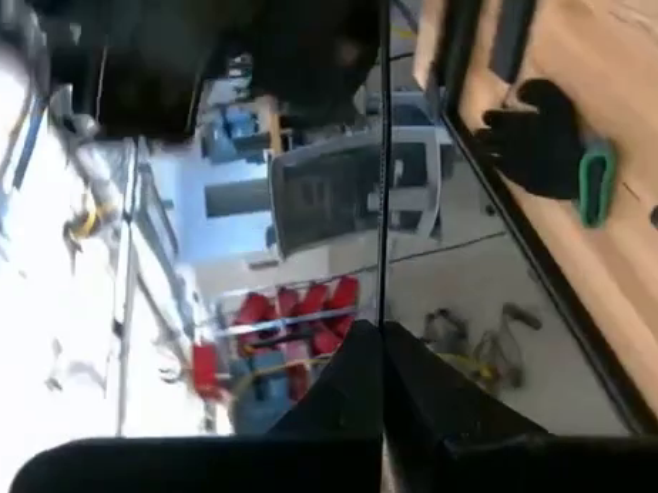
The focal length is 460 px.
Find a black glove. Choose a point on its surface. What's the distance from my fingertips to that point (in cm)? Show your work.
Where the fingertips would meet: at (389, 341), depth ~ 11.0 cm
Black glove: at (531, 140), depth ~ 48.1 cm
Forward = object depth - fingertip depth = 48.1 - 11.0 = 37.1 cm
Right of the fingertips ~ 18.3 cm
Down from the fingertips ~ -14.5 cm
Distance = sqrt(forward**2 + right**2 + down**2) = sqrt(37.1**2 + 18.3**2 + (-14.5)**2) = 43.8 cm
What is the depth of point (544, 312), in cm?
200.0
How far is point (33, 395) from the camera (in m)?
2.761
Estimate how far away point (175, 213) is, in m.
3.983
